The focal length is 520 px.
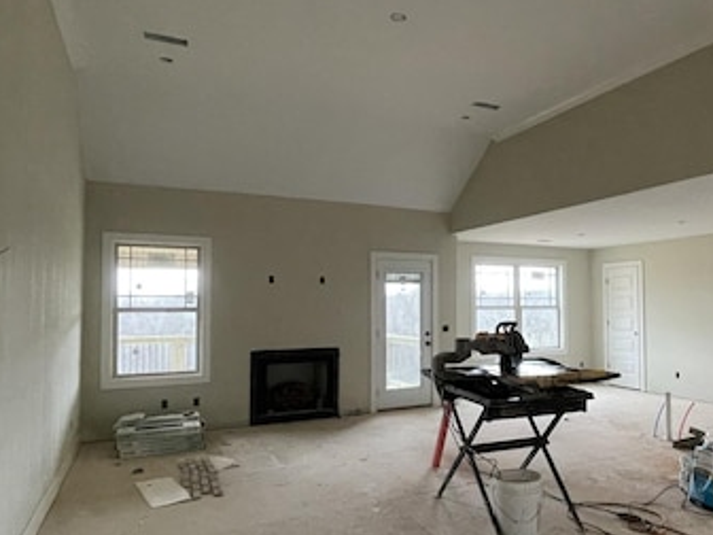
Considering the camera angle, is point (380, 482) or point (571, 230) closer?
point (380, 482)

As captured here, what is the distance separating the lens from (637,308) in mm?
7782

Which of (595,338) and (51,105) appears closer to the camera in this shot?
(51,105)

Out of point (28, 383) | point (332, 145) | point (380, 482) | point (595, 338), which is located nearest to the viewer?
point (28, 383)

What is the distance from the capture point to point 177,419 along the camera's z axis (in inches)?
230

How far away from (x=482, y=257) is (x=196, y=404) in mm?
4434

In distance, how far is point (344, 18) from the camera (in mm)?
3663

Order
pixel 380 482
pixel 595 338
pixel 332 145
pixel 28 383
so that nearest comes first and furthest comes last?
pixel 28 383
pixel 380 482
pixel 332 145
pixel 595 338

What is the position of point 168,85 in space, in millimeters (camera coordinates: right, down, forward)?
(-1535, -1577, 5084)

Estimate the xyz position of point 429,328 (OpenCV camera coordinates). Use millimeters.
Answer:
(1094, 850, 7244)

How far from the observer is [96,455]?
5.60 meters

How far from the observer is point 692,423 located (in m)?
5.50

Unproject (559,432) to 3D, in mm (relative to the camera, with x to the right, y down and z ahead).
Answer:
(2233, 1798, 5320)

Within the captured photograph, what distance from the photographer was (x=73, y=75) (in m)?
4.94

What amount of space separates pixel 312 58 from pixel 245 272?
10.0 feet

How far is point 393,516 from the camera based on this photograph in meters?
3.52

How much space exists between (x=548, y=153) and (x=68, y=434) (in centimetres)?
520

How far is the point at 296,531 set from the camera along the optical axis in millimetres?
3435

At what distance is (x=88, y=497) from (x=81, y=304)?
2.18 metres

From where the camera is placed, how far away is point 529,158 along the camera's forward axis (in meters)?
5.51

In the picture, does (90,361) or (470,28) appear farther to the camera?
(90,361)

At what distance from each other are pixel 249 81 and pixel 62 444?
11.1ft

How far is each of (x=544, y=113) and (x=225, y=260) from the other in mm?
3982
